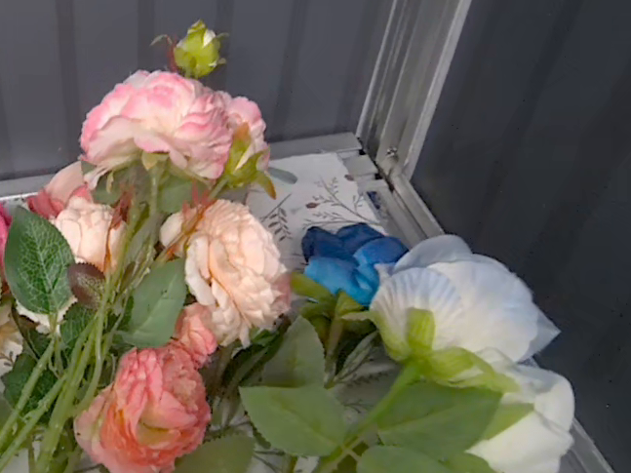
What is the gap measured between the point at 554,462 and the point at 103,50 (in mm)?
348

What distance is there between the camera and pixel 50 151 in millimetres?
476

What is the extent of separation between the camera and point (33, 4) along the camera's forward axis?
402mm

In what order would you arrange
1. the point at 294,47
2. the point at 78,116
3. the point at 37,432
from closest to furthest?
1. the point at 37,432
2. the point at 78,116
3. the point at 294,47

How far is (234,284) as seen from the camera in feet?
1.04

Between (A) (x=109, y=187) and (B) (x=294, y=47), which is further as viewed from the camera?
(B) (x=294, y=47)

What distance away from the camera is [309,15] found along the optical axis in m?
0.49

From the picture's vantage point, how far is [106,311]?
302 millimetres

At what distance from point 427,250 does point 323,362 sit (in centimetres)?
7.5

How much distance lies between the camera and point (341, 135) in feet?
1.88

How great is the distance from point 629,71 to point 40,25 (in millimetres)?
331

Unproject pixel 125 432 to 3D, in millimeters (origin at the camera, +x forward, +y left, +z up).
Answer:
(289, 87, -84)

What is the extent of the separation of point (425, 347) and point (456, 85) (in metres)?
0.23

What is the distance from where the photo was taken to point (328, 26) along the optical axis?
504 mm

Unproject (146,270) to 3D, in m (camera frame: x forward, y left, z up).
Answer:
(0.315, 0.084, -0.015)

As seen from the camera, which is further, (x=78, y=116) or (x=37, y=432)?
(x=78, y=116)

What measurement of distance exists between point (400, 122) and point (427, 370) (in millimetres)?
251

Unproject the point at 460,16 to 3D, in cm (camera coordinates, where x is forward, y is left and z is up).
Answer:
(49.8, -8.7, 13.7)

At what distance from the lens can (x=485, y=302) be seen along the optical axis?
1.109ft

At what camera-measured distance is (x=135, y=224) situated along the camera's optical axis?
1.048ft

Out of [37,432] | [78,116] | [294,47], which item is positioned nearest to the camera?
[37,432]

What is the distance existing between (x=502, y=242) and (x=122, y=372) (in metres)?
0.29
